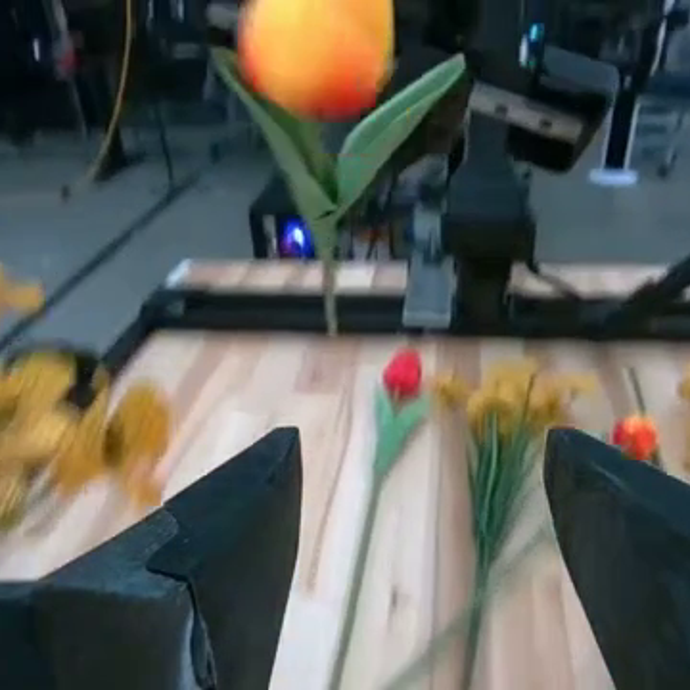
(1) Need the left-right offset of the stem @ (374, 491) wrt the fingertips. I need it in centimetres. Return JSON. Positive means right.
Solution: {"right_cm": -0.5}
(2) Which way, up or down in its own camera frame, should the end effector shift to point directly at the green leaf @ (363, 161)? Return JSON.
Solution: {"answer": "up"}
(3) vertical distance from gripper axis to the stem @ (374, 491) (gripper frame), in centimetres? Return JSON. Count up as positive.
Solution: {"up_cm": -20.5}
